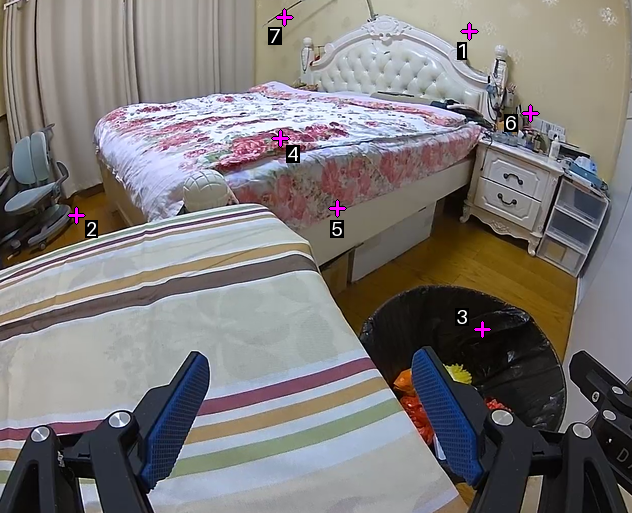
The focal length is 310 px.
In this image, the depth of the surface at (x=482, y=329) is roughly 39.8 cm.
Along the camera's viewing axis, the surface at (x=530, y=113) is 153.1 cm out.
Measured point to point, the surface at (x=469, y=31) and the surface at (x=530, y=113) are 71.8 cm apart.
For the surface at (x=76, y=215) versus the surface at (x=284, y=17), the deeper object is the surface at (x=284, y=17).
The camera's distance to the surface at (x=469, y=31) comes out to 155.1 cm.
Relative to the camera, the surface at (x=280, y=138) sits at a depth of 78.7 cm.
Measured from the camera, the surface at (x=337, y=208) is 92.5 cm away.
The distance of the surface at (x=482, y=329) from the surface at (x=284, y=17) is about 342.2 cm.
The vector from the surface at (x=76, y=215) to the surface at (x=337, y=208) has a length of 219.9 cm.
